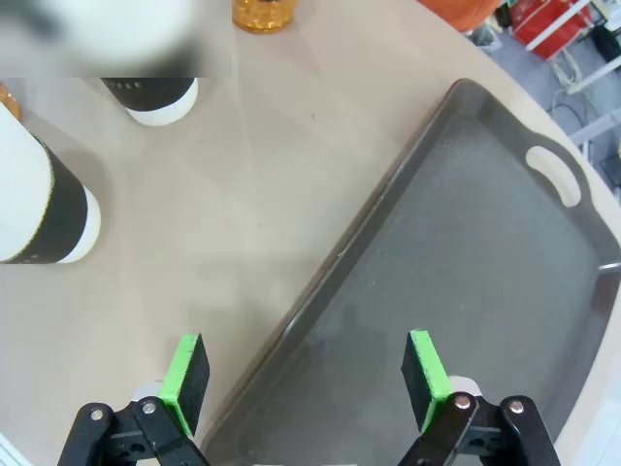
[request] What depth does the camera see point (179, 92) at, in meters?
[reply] 0.216 meters, roughly.
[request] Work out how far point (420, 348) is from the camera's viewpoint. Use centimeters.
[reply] Close to 11.9 centimeters.
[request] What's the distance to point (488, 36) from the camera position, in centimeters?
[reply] 143.5 centimeters.
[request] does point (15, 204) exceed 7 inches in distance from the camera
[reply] no
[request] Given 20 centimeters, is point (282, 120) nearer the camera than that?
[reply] no
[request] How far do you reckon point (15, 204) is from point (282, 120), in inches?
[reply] Roughly 7.9 inches.
